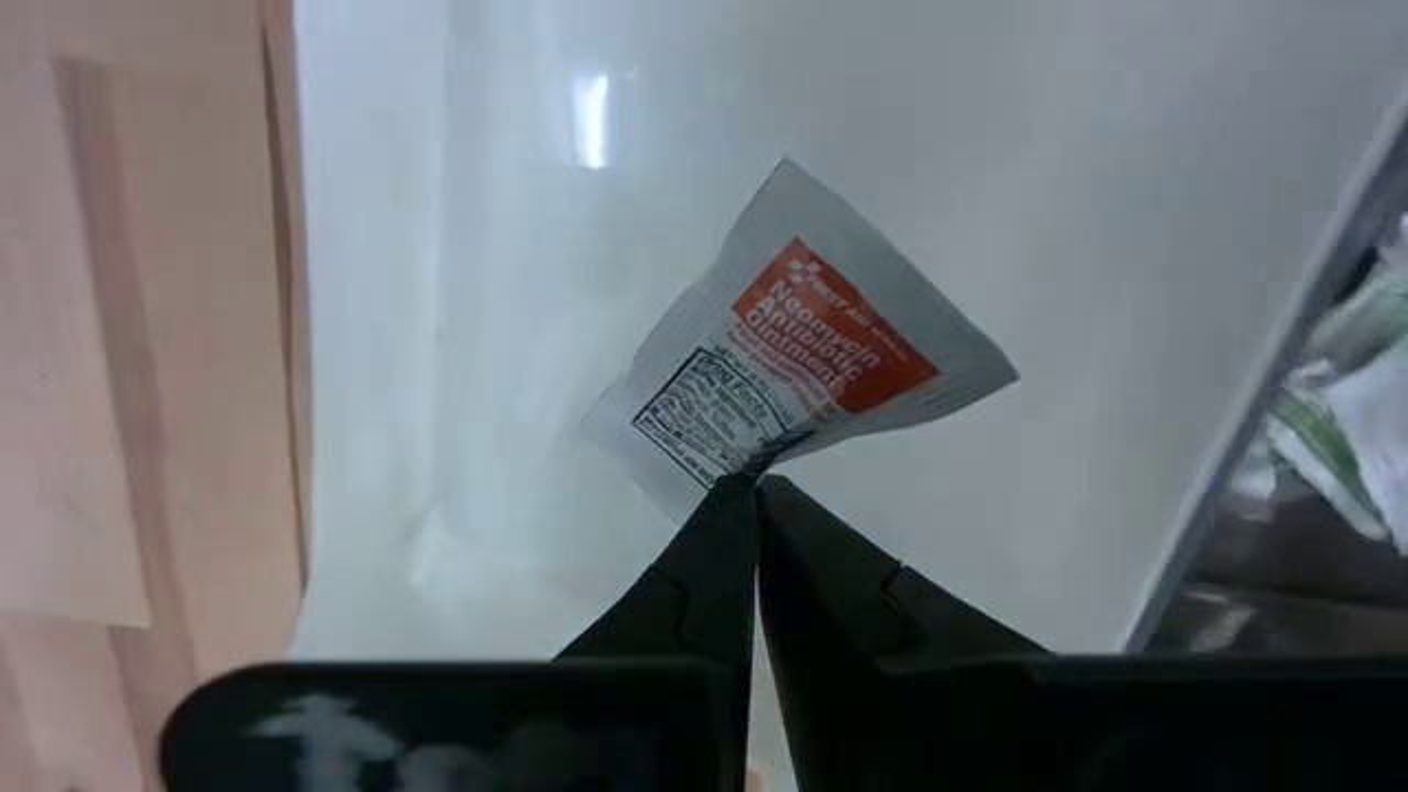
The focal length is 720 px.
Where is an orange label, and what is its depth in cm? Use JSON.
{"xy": [804, 309], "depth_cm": 9.2}
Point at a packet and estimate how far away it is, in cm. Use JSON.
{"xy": [815, 350], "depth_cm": 9.4}
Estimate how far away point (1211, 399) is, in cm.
17.8
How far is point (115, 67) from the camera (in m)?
0.151
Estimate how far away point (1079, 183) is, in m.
0.160
